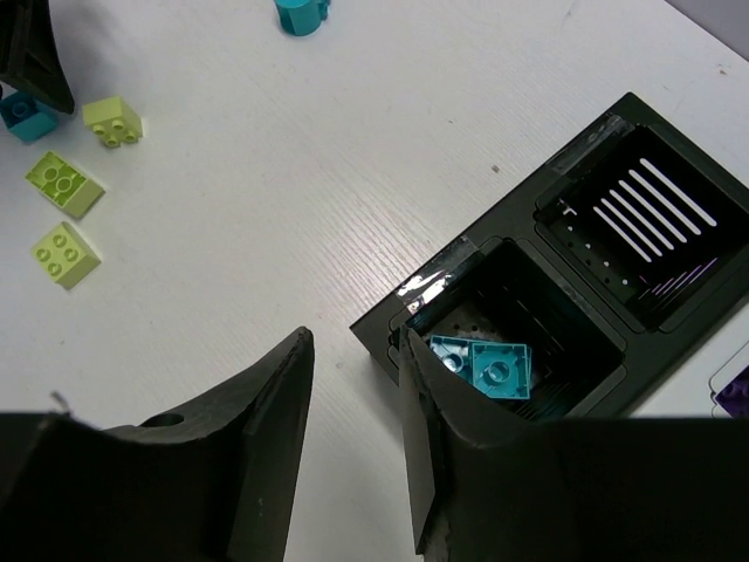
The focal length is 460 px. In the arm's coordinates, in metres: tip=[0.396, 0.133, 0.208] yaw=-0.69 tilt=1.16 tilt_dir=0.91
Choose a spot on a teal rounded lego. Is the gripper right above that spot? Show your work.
Teal rounded lego: pixel (295, 26)
Where the gripper would land: (378, 382)
Offset right in the picture ≈ -0.074 m
Offset up in the picture ≈ 0.300 m
Picture right, in the arm's axes = (cos(yaw), sin(yaw)) = (cos(-0.69), sin(-0.69)) = (0.771, -0.637)
Picture up, in the arm's axes = (-sin(yaw), cos(yaw)) = (0.637, 0.771)
Move = offset right × picture right + offset up × picture up = -0.074 × (0.771, -0.637) + 0.300 × (0.637, 0.771) = (0.134, 0.278) m
New position = tip + move = (0.396, 0.133) + (0.134, 0.278) = (0.530, 0.411) m
Distance to move = √(0.134² + 0.278²) = 0.309 m
Lined up (within 0.02 m)? 0.309 ≥ 0.02, so no
